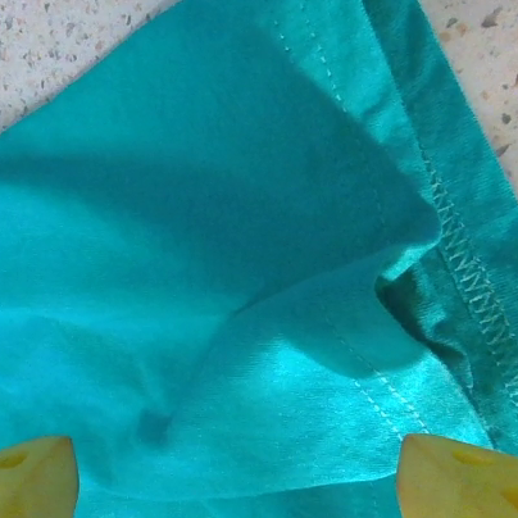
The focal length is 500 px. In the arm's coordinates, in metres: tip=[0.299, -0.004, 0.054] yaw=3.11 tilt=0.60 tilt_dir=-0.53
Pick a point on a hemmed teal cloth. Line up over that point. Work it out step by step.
Hemmed teal cloth: pixel (245, 263)
Going straight down, the gripper lands at: (296, 405)
Error right in the picture ≈ -0.016 m
Error up in the picture ≈ 0.031 m
Picture right, in the arm's axes = (cos(yaw), sin(yaw)) = (cos(3.11), sin(3.11)) = (-1.000, 0.032)
Picture up, in the arm's axes = (-sin(yaw), cos(yaw)) = (-0.032, -1.000)
Move = error right · picture right + error up · picture up = -0.016 · (-1.000, 0.032) + 0.031 · (-0.032, -1.000) = (0.015, -0.032) m
Target = tip + move = (0.299, -0.004) + (0.015, -0.032) = (0.314, -0.036) m
Distance to move = √(0.015² + (-0.032)²) = 0.035 m
Lined up before moving (within 0.02 m)? 0.035 ≥ 0.02, so no
